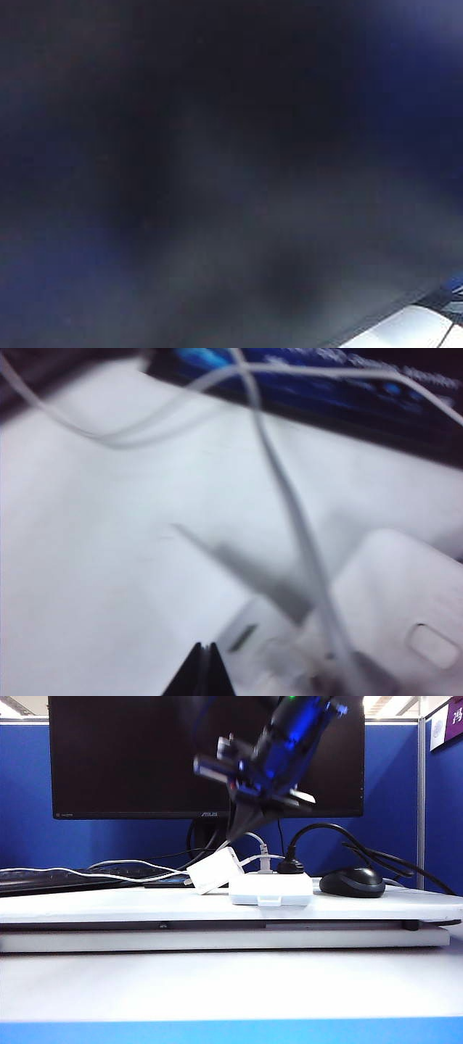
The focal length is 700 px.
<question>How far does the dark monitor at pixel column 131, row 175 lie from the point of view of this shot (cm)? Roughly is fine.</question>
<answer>38</answer>
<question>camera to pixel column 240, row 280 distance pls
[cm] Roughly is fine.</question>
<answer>45</answer>
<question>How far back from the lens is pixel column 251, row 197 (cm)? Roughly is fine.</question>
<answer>43</answer>
